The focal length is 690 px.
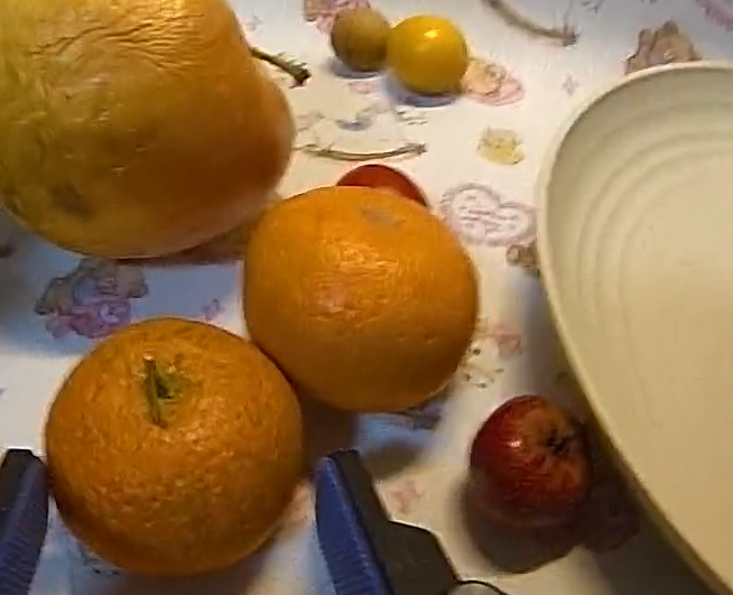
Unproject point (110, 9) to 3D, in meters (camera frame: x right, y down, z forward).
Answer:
(-0.049, -0.059, 0.124)

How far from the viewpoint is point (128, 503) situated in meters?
0.101

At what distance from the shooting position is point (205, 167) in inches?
5.54

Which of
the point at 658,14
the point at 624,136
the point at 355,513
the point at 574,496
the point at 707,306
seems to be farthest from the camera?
the point at 658,14

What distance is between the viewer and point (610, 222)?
18.2 centimetres

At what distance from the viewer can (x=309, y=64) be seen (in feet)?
0.834

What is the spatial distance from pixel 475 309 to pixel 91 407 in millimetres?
77

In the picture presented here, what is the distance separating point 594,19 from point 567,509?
183mm

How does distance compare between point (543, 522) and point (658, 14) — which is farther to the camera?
point (658, 14)

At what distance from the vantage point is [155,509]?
10.2 centimetres

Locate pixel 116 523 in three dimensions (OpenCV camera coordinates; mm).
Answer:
(-39, 37, 102)

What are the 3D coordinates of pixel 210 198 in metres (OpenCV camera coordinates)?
(-0.034, -0.022, 0.147)

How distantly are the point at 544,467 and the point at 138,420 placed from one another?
7.3cm

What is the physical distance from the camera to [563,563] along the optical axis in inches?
5.11

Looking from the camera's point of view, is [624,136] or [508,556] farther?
[624,136]

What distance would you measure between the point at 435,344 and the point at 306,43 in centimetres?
17.6

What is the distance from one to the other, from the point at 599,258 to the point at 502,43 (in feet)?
0.367

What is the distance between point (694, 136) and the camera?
8.00 inches

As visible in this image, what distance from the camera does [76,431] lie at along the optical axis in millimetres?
105

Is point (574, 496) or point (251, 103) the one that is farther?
point (251, 103)

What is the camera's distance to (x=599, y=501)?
0.454ft

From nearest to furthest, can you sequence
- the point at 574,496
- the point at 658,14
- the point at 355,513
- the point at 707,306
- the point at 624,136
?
the point at 355,513
the point at 574,496
the point at 707,306
the point at 624,136
the point at 658,14

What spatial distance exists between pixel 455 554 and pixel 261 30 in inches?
8.69
